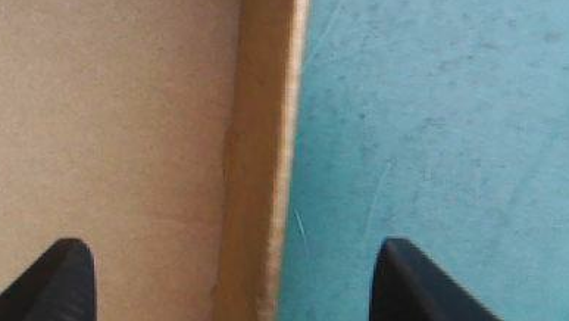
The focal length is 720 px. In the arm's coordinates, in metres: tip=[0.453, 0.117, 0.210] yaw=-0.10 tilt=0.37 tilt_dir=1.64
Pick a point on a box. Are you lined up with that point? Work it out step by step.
Box: at (31, 12)
Spot straight below the gripper: (245, 204)
Offset right in the image ≈ -0.074 m
Offset up in the image ≈ 0.060 m
Image right, in the arm's axes = (cos(yaw), sin(yaw)) = (cos(-0.10), sin(-0.10)) = (0.995, -0.100)
Image up, in the arm's axes = (-sin(yaw), cos(yaw)) = (0.100, 0.995)
Move = offset right × image right + offset up × image up = -0.074 × (0.995, -0.100) + 0.060 × (0.100, 0.995) = (-0.068, 0.067) m
Goal = tip + move = (0.453, 0.117) + (-0.068, 0.067) = (0.385, 0.184) m
Distance to move = √((-0.068)² + 0.067²) = 0.095 m
Lined up (within 0.02 m)? 0.095 ≥ 0.02, so no
